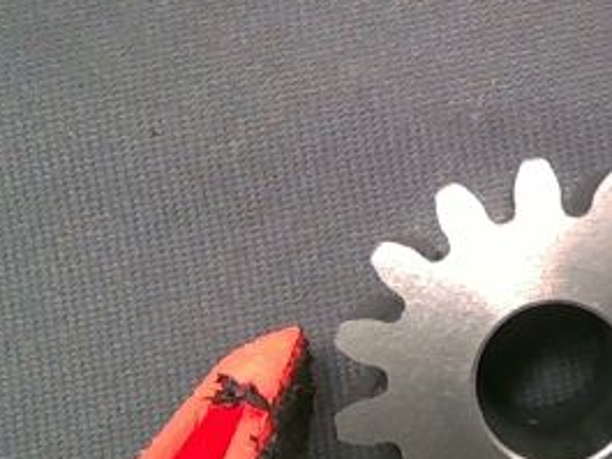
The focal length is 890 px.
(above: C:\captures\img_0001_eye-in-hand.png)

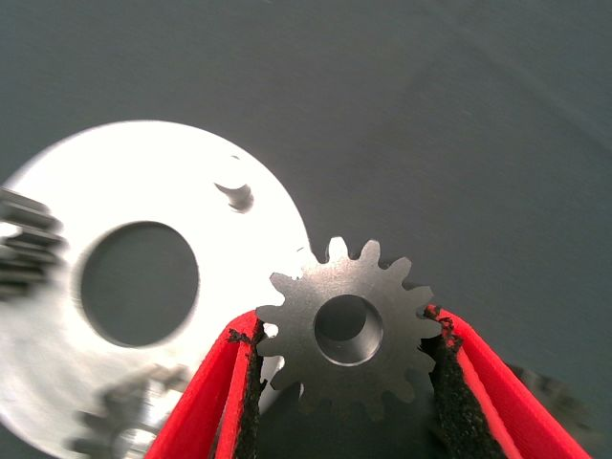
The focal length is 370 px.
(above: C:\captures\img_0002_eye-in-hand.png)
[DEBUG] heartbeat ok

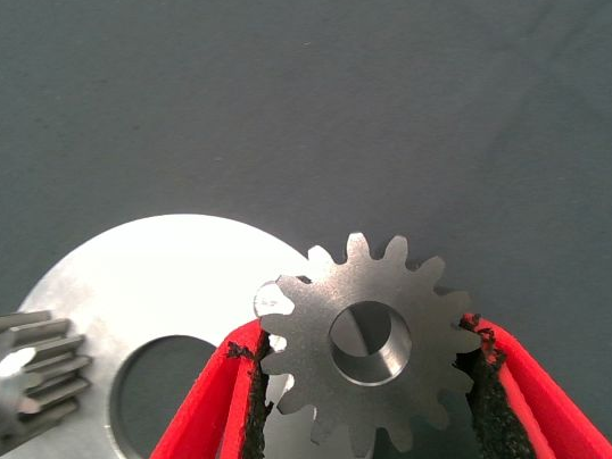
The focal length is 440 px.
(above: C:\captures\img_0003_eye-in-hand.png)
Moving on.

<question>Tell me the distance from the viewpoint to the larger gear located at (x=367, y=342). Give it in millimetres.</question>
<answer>Close to 154 mm.</answer>
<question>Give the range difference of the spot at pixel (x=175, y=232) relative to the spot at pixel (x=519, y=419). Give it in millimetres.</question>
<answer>It's 99 mm deeper.</answer>
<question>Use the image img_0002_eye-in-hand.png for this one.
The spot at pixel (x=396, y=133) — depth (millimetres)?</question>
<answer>Approximately 185 mm.</answer>
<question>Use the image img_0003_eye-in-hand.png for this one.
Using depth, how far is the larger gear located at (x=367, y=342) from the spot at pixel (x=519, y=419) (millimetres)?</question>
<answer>roughly 89 mm</answer>
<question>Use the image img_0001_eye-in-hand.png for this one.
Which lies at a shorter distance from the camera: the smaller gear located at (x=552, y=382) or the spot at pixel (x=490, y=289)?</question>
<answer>The spot at pixel (x=490, y=289) is closer.</answer>
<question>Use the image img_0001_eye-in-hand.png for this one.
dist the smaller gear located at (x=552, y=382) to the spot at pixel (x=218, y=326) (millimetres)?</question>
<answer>Roughly 40 mm in a straight line.</answer>
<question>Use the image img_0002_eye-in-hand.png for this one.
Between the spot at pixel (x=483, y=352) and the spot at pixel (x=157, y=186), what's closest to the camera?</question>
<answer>The spot at pixel (x=483, y=352) is closest.</answer>
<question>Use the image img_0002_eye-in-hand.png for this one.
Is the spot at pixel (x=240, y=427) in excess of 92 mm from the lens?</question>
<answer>no</answer>
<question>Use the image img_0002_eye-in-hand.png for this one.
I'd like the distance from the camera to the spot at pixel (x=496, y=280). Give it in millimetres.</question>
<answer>Close to 173 mm.</answer>
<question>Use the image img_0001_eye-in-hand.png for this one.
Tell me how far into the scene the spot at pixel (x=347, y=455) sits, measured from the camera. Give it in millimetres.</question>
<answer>About 109 mm from the camera.</answer>
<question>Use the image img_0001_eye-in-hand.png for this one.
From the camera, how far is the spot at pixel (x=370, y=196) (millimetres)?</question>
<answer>Looks like 107 mm.</answer>
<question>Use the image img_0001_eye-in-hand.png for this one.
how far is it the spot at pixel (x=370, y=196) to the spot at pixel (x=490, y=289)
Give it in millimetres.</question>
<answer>My estimate is 28 mm.</answer>
